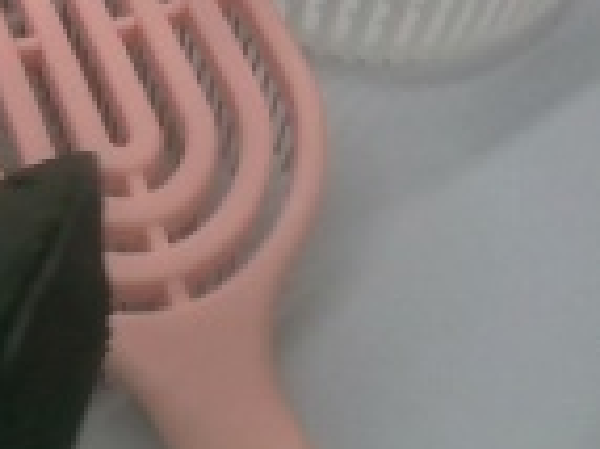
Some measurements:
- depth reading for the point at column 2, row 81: 155 millimeters
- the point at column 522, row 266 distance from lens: 198 millimeters
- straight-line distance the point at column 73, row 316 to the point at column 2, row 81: 81 millimeters
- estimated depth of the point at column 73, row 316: 87 millimeters
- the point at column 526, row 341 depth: 189 millimeters
